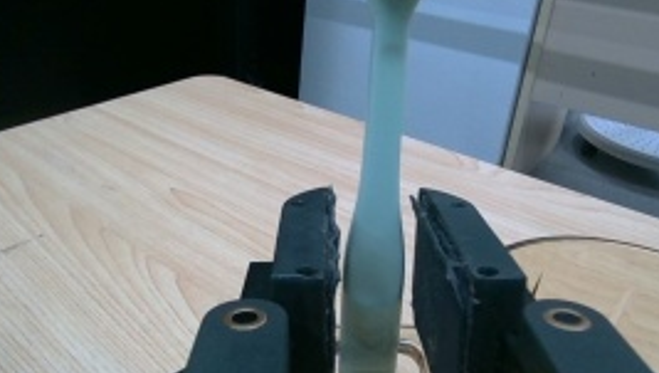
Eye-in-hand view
The estimated depth of the pale green toothbrush at (381, 151) from the camera is nine centimetres.
The estimated distance from point (657, 208) to the pale green toothbrush at (381, 151) is one hundred eighty-six centimetres.
The distance from the camera to point (613, 28) exceeds that to point (287, 310) by one hundred twenty centimetres.
